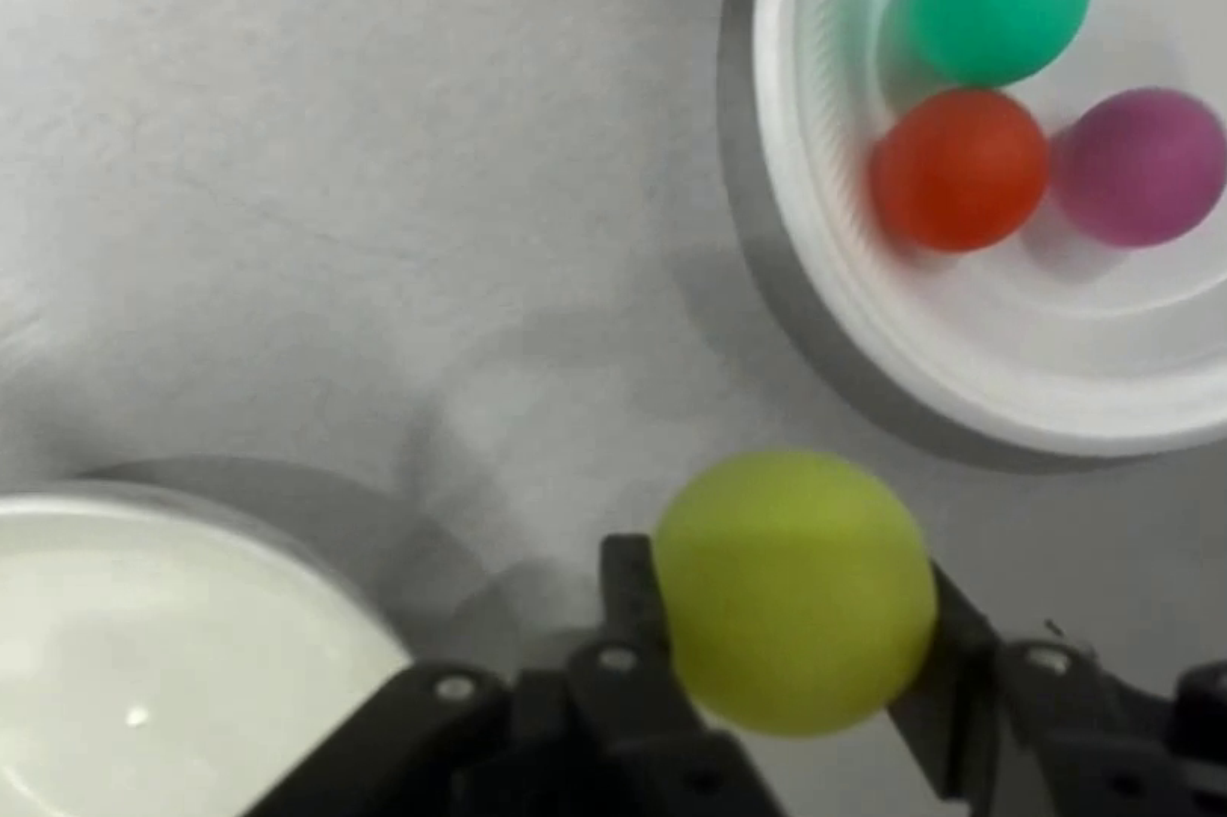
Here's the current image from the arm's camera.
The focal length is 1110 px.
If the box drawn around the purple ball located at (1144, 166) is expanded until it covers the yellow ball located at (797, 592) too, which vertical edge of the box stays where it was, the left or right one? right
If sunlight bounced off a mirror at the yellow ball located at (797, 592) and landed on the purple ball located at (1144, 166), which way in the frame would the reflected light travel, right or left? right
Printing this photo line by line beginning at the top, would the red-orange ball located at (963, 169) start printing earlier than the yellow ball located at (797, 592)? yes
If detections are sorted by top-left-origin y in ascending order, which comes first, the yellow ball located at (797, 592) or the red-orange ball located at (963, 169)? the red-orange ball
